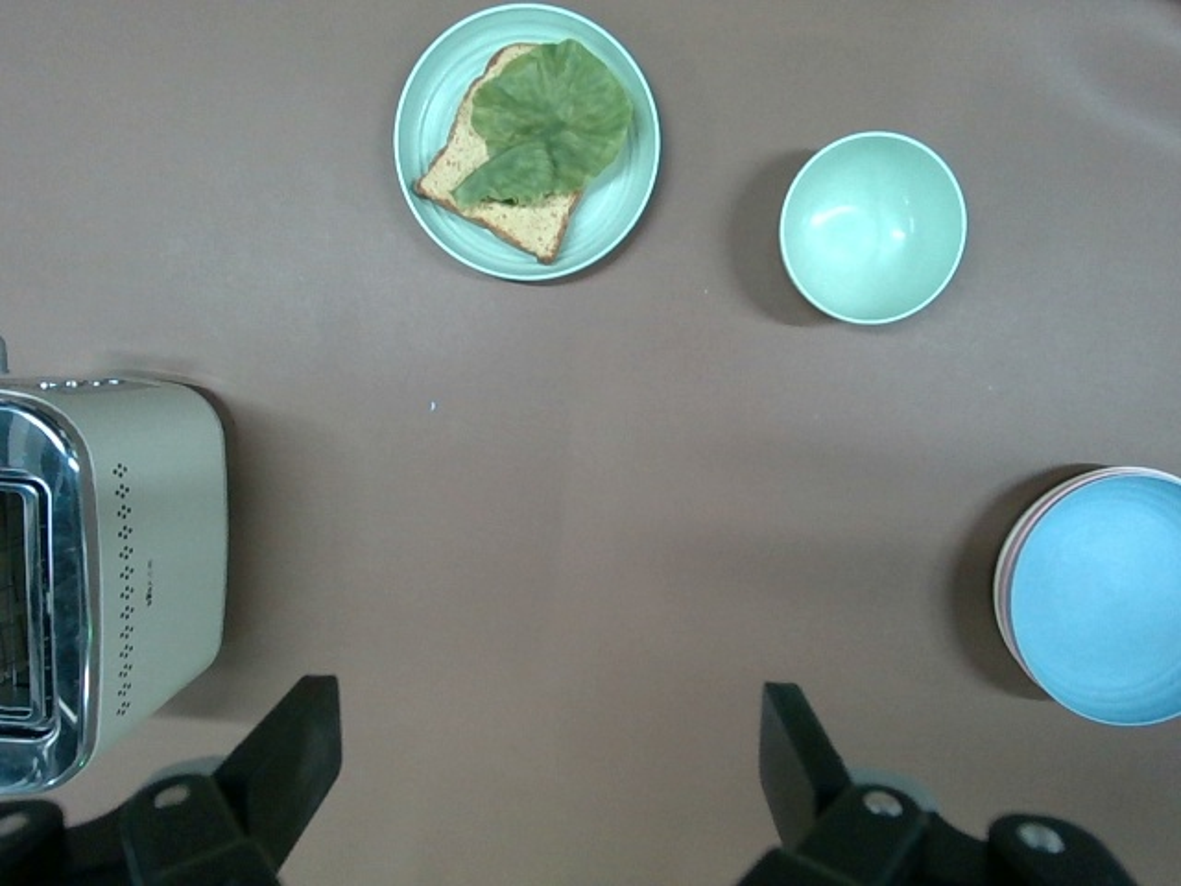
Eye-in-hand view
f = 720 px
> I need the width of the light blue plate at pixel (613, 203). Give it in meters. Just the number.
0.201
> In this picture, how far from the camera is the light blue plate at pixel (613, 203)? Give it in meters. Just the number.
0.549
